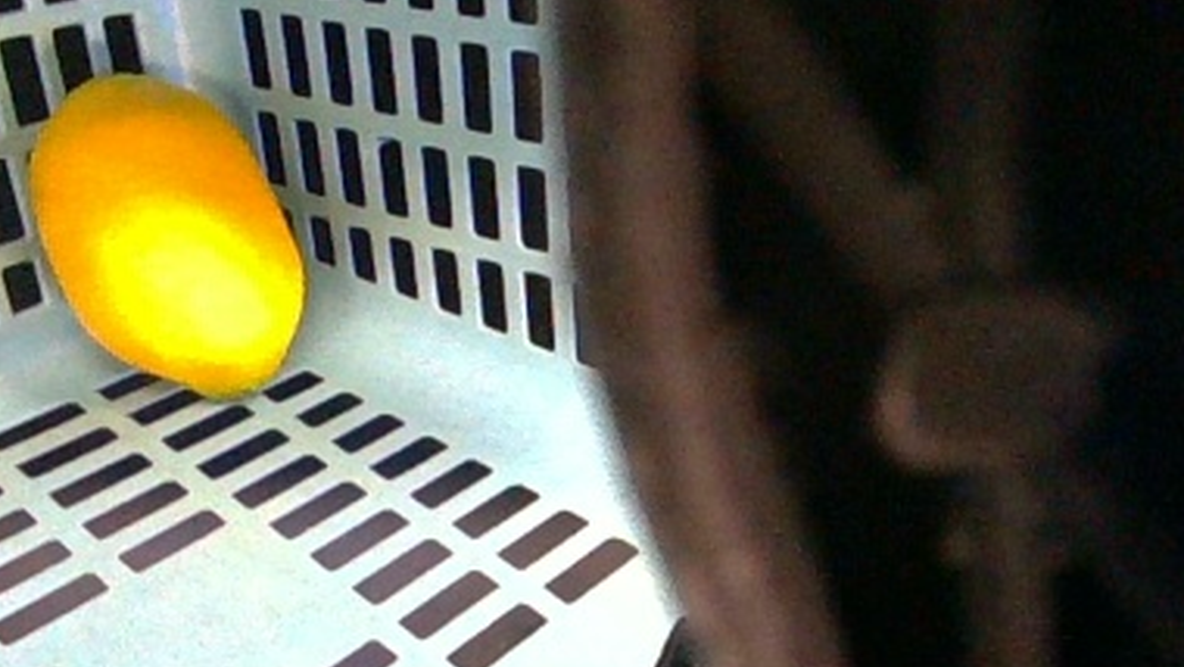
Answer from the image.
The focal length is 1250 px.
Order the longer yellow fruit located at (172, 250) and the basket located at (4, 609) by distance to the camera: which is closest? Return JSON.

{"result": "basket"}

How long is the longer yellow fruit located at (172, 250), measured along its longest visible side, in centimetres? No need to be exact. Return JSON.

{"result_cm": 9}

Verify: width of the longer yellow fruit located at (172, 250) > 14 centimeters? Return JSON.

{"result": false}

